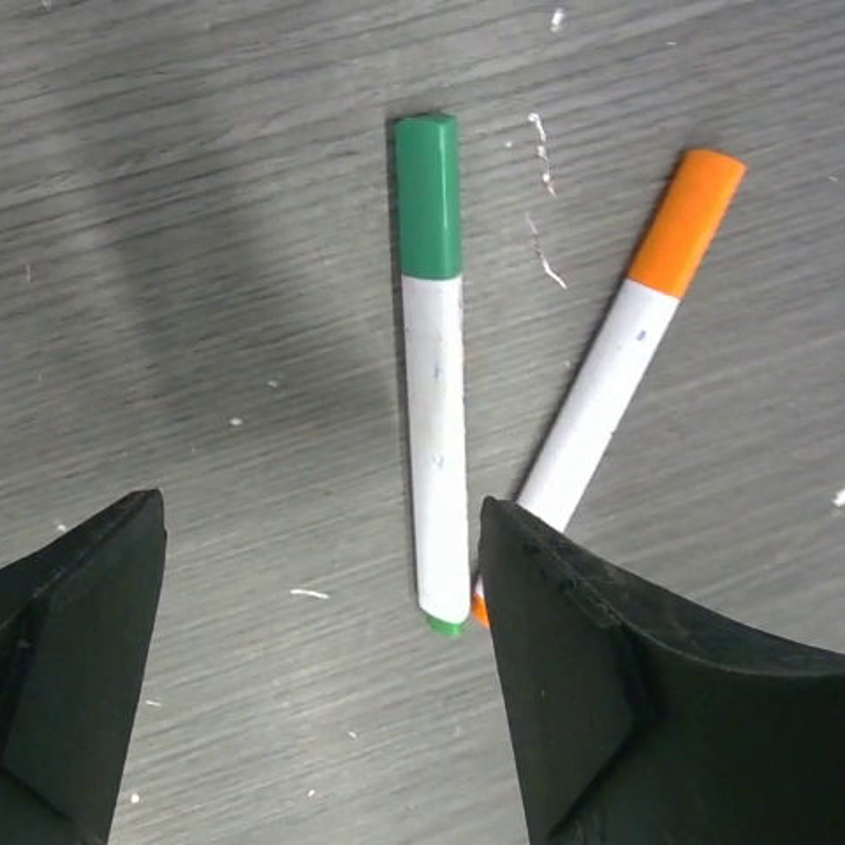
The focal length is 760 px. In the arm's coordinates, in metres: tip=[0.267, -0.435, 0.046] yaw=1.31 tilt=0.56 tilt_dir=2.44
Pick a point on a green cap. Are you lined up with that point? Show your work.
Green cap: at (430, 196)
Spot straight below the gripper: (290, 464)
Offset right in the picture ≈ 0.025 m
Offset up in the picture ≈ 0.060 m
Picture right, in the arm's axes = (cos(yaw), sin(yaw)) = (cos(1.31), sin(1.31)) = (0.258, 0.966)
Picture up, in the arm's axes = (-sin(yaw), cos(yaw)) = (-0.966, 0.258)
Move = offset right × picture right + offset up × picture up = 0.025 × (0.258, 0.966) + 0.060 × (-0.966, 0.258) = (-0.052, 0.040) m
Goal = tip + move = (0.267, -0.435) + (-0.052, 0.040) = (0.215, -0.395) m
Length of the move = √((-0.052)² + 0.040²) = 0.066 m
Lined up (within 0.02 m)? 0.066 ≥ 0.02, so no
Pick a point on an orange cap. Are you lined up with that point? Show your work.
Orange cap: at (685, 219)
Spot straight below the gripper: (290, 464)
Offset right in the picture ≈ 0.084 m
Offset up in the picture ≈ 0.054 m
Picture right, in the arm's axes = (cos(yaw), sin(yaw)) = (cos(1.31), sin(1.31)) = (0.258, 0.966)
Picture up, in the arm's axes = (-sin(yaw), cos(yaw)) = (-0.966, 0.258)
Move = offset right × picture right + offset up × picture up = 0.084 × (0.258, 0.966) + 0.054 × (-0.966, 0.258) = (-0.030, 0.095) m
Goal = tip + move = (0.267, -0.435) + (-0.030, 0.095) = (0.237, -0.340) m
Length of the move = √((-0.030)² + 0.095²) = 0.100 m
Lined up (within 0.02 m)? 0.100 ≥ 0.02, so no
